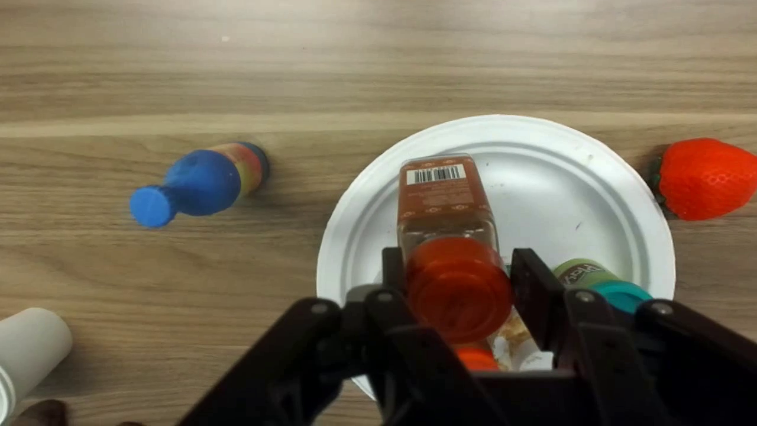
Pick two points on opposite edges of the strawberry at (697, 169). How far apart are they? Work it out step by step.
Real size ≈ 4.4 cm
Opposite edges: (697, 138), (697, 220)
Size in pixels = 220 - 138 = 82 px
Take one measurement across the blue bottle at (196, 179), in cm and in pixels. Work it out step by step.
Real size ≈ 3.3 cm
Opposite edges: (190, 152), (206, 215)
Size in pixels = sqrt((206 - 190)^2 + (215 - 152)^2) = 65 px
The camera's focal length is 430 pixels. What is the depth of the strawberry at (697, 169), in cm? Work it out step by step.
Distance = focal length * real size / size in pixels = 430 * 4.4 / 82 = 23.1 cm
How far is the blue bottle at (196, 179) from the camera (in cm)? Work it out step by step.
Distance = focal length * real size / size in pixels = 430 * 3.3 / 65 = 21.8 cm
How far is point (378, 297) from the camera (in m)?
0.125
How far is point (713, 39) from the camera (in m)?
0.243
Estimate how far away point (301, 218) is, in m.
0.286
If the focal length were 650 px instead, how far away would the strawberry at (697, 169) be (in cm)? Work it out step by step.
Distance = focal length * real size / size in pixels = 650 * 4.4 / 82 = 34.9 cm
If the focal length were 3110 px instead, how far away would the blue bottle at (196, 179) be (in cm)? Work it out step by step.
Distance = focal length * real size / size in pixels = 3110 * 3.3 / 65 = 157.9 cm
